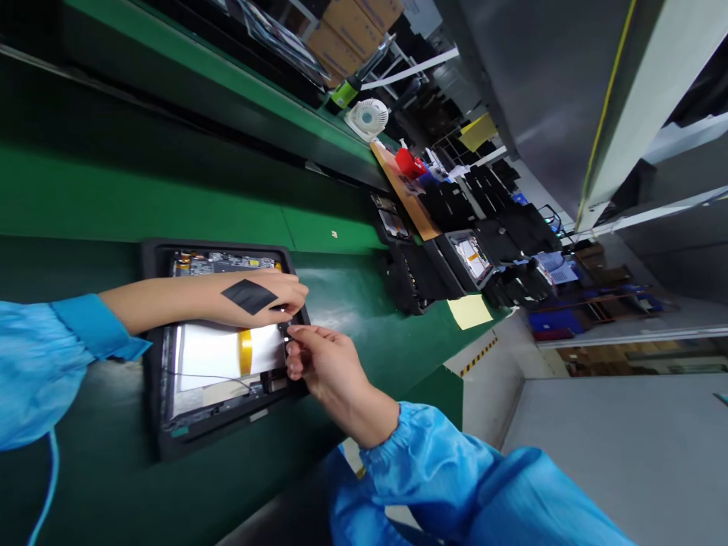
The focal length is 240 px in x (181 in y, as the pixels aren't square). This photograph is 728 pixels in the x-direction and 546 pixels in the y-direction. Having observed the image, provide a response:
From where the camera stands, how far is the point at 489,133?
98.4 centimetres

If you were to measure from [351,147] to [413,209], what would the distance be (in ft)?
1.313

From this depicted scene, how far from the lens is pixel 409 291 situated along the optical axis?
495 mm

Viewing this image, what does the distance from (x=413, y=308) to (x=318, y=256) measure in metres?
0.247

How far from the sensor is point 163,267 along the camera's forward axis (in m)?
0.238

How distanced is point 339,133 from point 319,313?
843mm

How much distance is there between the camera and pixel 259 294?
0.725ft

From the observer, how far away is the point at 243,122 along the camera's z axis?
3.357ft

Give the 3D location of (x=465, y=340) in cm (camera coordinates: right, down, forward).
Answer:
(29.1, 25.7, 67.2)

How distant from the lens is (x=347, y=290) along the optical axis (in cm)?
43.2

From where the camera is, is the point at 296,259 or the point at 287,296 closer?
the point at 287,296

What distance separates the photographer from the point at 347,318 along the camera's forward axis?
0.403 metres

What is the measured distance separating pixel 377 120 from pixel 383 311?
2.952 feet

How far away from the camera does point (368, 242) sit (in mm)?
551

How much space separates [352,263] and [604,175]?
48.3 centimetres

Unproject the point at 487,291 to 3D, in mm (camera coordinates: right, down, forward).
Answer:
(504, 99, 942)

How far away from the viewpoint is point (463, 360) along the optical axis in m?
2.277

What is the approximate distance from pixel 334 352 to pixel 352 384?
1.69 inches

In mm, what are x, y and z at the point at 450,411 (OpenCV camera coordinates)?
(371, 785, 1013)
